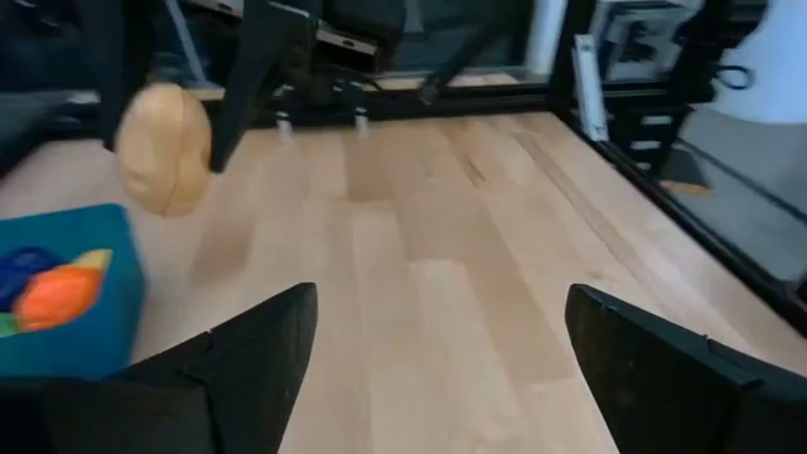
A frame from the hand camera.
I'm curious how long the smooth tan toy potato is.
5.6cm
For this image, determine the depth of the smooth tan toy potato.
16.6cm
